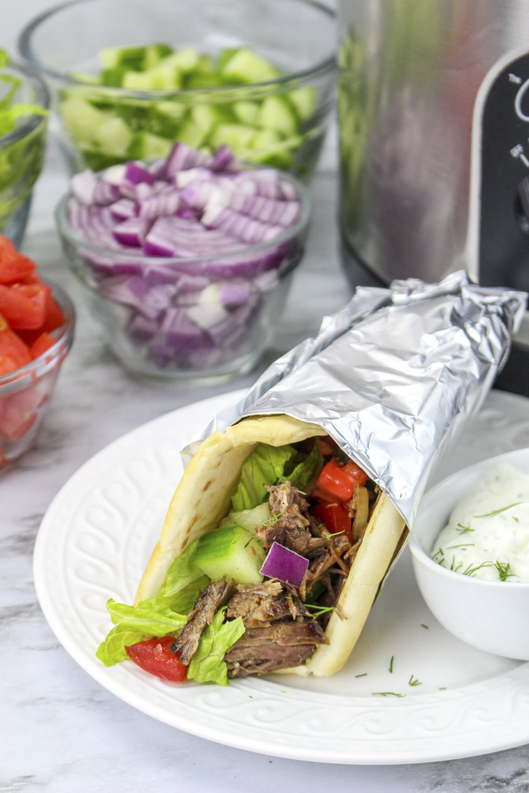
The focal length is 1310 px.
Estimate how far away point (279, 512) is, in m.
0.48
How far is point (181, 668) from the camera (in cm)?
45.2
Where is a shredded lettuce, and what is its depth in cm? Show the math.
Pixel: (154, 610)
Edges: (99, 658), (201, 571)
Apparent size = √((201 - 99)² + (658 - 571)²) = 134 px
Physical size ≈ 4.8 cm
Depth = focal length · physical size / apparent size = 1310 · 4.8 / 134 = 46.9 cm
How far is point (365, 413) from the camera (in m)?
0.47
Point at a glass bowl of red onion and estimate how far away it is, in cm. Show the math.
Pixel: (186, 259)
Edges: (58, 224), (288, 285)
Apparent size = √((288 - 58)² + (285 - 224)²) = 238 px
Physical size ≈ 11.3 cm
Depth = focal length · physical size / apparent size = 1310 · 11.3 / 238 = 62.2 cm
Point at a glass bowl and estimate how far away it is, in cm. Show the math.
Pixel: (184, 297)
Edges: (89, 302), (286, 295)
Apparent size = √((286 - 89)² + (302 - 295)²) = 197 px
Physical size ≈ 9.3 cm
Depth = focal length · physical size / apparent size = 1310 · 9.3 / 197 = 61.8 cm
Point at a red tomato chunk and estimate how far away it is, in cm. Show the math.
Pixel: (158, 658)
Edges: (131, 645), (185, 674)
Apparent size = √((185 - 131)² + (674 - 645)²) = 61 px
Physical size ≈ 2.1 cm
Depth = focal length · physical size / apparent size = 1310 · 2.1 / 61 = 45.1 cm
